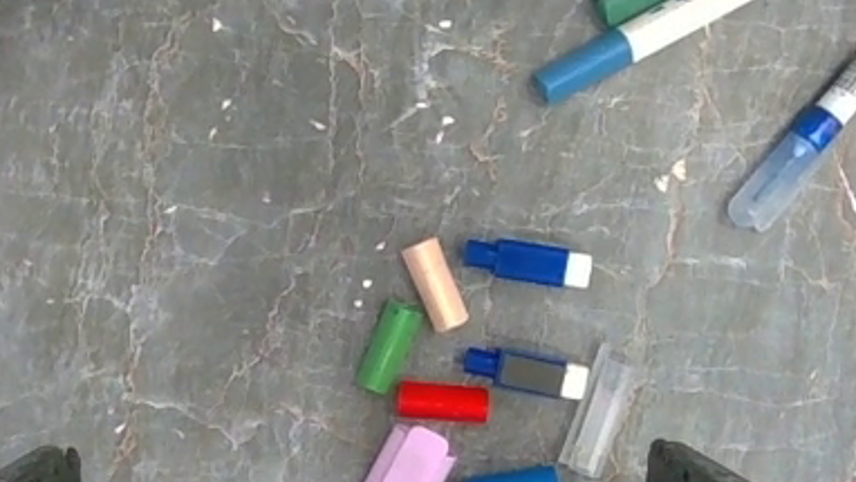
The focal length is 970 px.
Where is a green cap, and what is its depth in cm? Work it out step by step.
Pixel: (393, 339)
Edge pixels: (369, 391), (407, 305)
Size in the image = √((407 − 369)² + (391 − 305)²) = 94 px
Physical size ≈ 3.2 cm
Distance from the camera = focal length × physical size / size in the image = 970 × 3.2 / 94 = 33.0 cm
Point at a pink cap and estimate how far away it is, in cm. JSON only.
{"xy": [413, 465], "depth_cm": 32.2}
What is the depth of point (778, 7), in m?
0.31
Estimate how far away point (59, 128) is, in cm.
33.4
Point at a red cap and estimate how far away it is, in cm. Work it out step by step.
Pixel: (424, 397)
Edge pixels: (397, 398), (489, 405)
Size in the image = √((489 − 397)² + (405 − 398)²) = 92 px
Physical size ≈ 3.1 cm
Distance from the camera = focal length × physical size / size in the image = 970 × 3.1 / 92 = 32.7 cm
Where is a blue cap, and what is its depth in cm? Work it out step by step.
Pixel: (583, 66)
Edge pixels: (538, 91), (629, 42)
Size in the image = √((629 − 538)² + (91 − 42)²) = 103 px
Physical size ≈ 3.2 cm
Distance from the camera = focal length × physical size / size in the image = 970 × 3.2 / 103 = 30.1 cm
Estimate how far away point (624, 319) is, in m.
0.33
